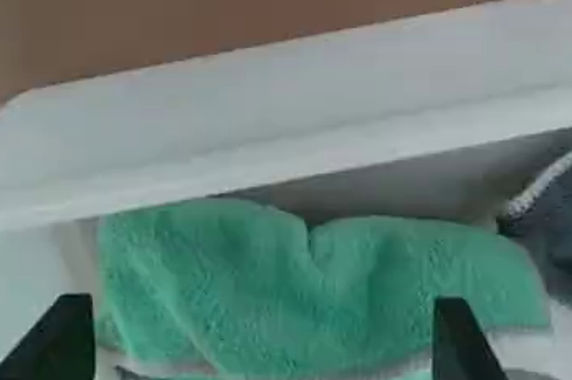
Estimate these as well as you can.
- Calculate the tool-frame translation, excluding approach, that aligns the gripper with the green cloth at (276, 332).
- right: 0.1 cm, down: 2.1 cm
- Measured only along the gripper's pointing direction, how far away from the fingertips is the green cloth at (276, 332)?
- approx. 3.0 cm
